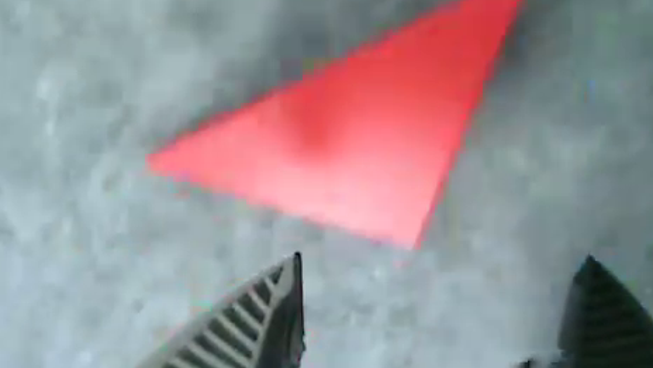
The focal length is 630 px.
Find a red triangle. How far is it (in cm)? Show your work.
Pixel: (349, 150)
Endpoints: (335, 63), (420, 234)
Apparent size = √((420 - 335)² + (234 - 63)²) = 191 px
True size ≈ 4.7 cm
Depth = focal length · true size / apparent size = 630 · 4.7 / 191 = 15.5 cm
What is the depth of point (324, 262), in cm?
16.4
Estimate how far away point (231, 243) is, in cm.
16.3
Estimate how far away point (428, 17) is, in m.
0.138
